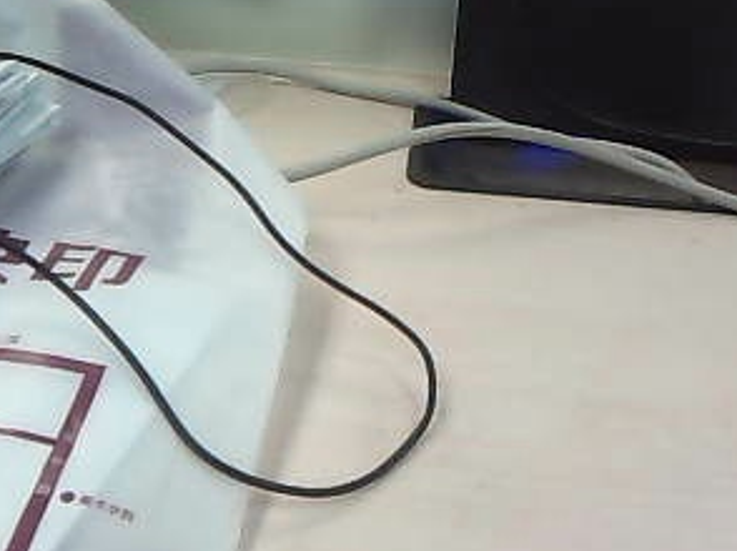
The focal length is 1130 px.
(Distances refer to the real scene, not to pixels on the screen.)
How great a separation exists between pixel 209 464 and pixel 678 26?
38.7cm

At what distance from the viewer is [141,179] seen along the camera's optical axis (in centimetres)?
45.0

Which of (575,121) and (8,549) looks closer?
(8,549)

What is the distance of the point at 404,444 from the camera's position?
1.230 feet

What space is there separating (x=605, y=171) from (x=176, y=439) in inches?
11.60

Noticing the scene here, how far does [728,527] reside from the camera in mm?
355

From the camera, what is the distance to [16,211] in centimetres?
42.8

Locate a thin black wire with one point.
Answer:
(134, 361)

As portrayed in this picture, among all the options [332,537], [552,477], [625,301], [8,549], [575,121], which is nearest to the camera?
[8,549]

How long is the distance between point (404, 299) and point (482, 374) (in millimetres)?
55

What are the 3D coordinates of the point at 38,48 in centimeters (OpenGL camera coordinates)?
(-14.3, 9.9, -48.4)

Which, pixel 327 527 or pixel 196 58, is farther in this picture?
pixel 196 58

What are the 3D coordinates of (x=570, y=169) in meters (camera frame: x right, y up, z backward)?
(0.098, 0.052, -0.559)

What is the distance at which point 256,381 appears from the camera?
373mm

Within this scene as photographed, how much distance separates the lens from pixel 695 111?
607 millimetres

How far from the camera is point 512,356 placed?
423mm

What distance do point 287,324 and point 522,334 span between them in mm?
96

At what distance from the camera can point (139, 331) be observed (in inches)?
14.77
